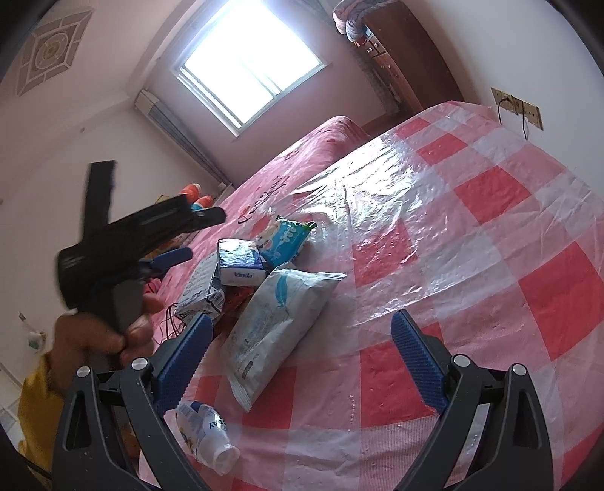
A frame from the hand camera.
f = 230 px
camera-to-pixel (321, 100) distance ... 211.1 centimetres.
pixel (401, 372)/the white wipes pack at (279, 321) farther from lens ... The white wipes pack at (279, 321).
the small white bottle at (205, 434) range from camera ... 13.9 centimetres.
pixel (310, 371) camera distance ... 16.1 centimetres.
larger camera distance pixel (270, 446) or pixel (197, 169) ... Pixel (197, 169).
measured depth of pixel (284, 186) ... 86.5 centimetres.
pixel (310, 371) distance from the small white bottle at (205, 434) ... 11.2 centimetres.
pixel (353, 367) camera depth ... 14.2 centimetres.
